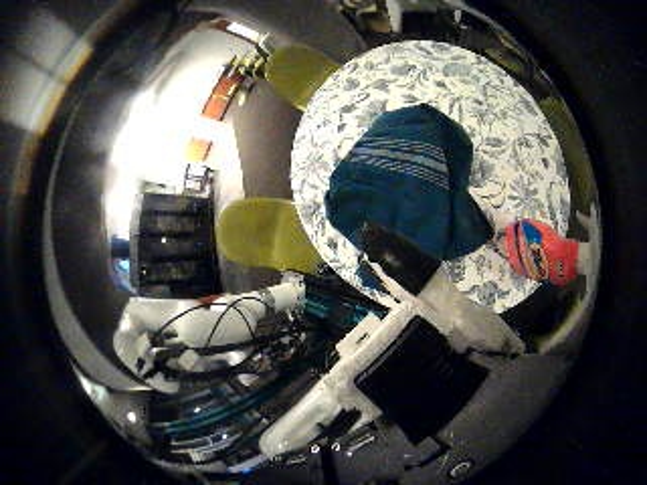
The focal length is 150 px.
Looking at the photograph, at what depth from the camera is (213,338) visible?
0.831 ft

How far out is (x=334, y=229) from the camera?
44.5 centimetres

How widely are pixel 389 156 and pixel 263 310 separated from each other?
1.893 ft

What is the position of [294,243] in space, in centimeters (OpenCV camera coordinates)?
(-21.8, 2.5, 117.6)

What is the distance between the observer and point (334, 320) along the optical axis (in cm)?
52.0

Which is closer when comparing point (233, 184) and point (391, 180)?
point (391, 180)

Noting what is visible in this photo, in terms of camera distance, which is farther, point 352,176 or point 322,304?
point 322,304

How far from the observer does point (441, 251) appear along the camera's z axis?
0.260 meters

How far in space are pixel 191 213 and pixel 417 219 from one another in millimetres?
4443

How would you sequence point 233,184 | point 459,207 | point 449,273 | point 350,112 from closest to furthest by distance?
point 459,207, point 449,273, point 350,112, point 233,184

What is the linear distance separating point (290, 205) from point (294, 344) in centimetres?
88.5

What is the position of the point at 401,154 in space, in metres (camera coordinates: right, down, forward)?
(0.170, -0.185, 0.281)

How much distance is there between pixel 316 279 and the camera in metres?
0.576

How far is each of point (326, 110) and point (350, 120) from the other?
14.2 centimetres

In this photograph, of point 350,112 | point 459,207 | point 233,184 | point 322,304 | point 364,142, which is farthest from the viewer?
point 233,184

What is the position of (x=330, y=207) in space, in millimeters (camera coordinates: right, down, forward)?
(20, -81, 369)

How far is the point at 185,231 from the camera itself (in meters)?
2.950

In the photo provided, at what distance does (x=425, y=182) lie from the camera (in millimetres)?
260

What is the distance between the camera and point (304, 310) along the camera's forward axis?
1.994 feet

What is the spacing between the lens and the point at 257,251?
3.458ft

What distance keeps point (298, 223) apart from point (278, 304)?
72.0 centimetres

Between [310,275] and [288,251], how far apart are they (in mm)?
610
